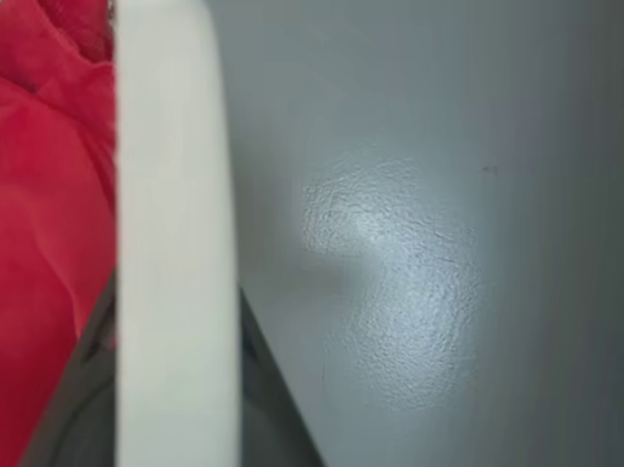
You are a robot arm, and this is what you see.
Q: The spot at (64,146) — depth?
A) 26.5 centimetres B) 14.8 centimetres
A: B)
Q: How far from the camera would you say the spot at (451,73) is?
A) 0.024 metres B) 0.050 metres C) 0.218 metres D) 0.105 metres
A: C)
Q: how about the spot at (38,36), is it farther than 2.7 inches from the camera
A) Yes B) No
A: A)
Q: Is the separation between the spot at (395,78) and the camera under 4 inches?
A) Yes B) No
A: B)
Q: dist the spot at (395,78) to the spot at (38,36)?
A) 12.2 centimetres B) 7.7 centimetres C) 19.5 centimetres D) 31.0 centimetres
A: A)
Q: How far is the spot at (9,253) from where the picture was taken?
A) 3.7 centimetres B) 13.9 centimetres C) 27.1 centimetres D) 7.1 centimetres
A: B)
